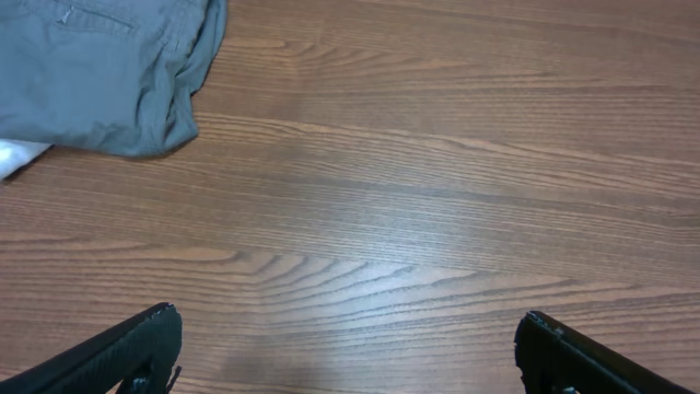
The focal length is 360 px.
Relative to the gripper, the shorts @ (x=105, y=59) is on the left.
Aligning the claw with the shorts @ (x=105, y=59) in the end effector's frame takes 25.6 cm to the left and 4.1 cm up.
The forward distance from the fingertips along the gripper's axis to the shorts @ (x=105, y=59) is 32.0 cm.
